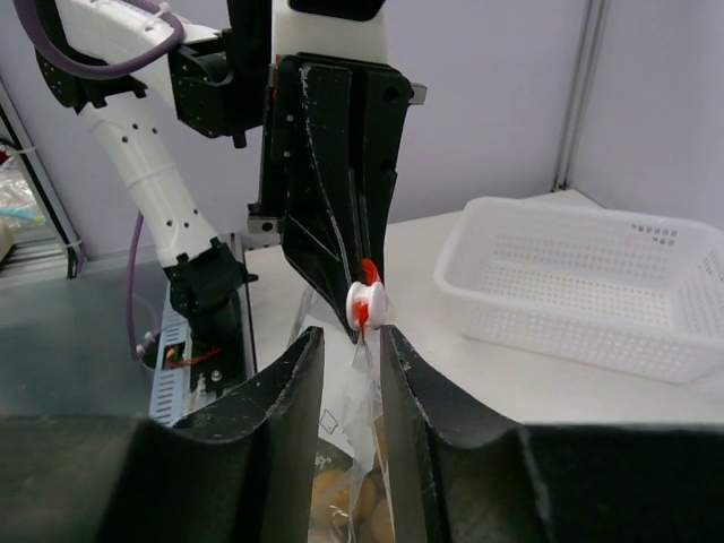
depth of point (393, 251)
(in inches)
Answer: 31.3 inches
How far is point (268, 23) from me, looking through this camera? (in inches)
Answer: 9.8 inches
Out of point (35, 408) and point (462, 137), which is closer in?
Answer: point (35, 408)
Along the viewing direction, how far away is point (266, 431)? (in inches)
Answer: 2.6 inches
Tell me whether point (516, 408) is closer to the camera than point (326, 26). Write 1 for yes and 0 for no.
Answer: 0
